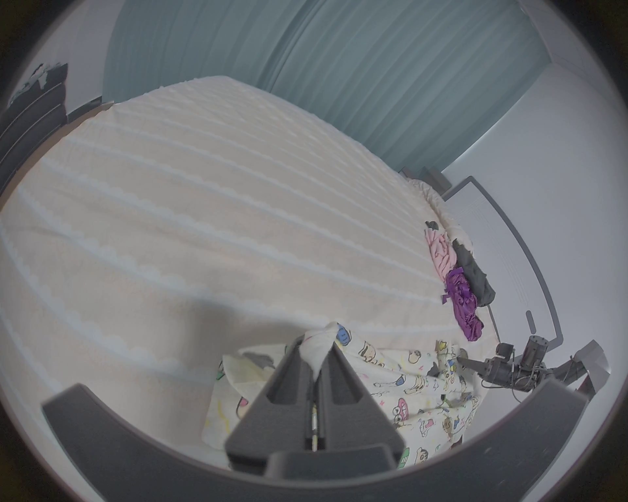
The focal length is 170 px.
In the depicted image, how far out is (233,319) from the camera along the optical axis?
157 millimetres

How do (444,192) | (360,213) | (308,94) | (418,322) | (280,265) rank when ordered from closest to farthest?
1. (280,265)
2. (418,322)
3. (360,213)
4. (308,94)
5. (444,192)

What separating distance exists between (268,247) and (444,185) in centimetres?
184.4

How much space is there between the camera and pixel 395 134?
1.133 meters

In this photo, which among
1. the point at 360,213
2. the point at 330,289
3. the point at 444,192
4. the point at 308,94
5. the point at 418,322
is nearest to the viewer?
the point at 330,289

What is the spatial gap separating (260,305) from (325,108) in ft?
4.445

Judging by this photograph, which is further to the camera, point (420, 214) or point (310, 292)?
point (420, 214)

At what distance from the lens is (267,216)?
255 mm

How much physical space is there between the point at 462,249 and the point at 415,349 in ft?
1.638

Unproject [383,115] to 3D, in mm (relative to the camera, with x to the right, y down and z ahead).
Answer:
(531, -1018, 1020)

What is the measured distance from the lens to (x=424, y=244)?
59.0 centimetres

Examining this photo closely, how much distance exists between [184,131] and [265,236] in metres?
0.306

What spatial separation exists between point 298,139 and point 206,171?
0.367 m

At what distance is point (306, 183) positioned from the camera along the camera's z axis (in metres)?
0.365

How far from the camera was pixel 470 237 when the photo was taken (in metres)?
1.067

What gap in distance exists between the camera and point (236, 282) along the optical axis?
180mm

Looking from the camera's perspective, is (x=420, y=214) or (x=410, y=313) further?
(x=420, y=214)

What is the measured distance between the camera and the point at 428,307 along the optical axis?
0.368 metres

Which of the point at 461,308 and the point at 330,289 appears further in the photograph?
the point at 461,308

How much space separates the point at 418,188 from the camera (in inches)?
46.67

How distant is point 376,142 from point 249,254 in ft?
4.803

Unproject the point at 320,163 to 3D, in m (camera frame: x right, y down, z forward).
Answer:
(0.022, -0.258, 0.469)

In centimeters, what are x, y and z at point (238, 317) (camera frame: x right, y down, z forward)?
(-7.7, 6.9, 16.1)
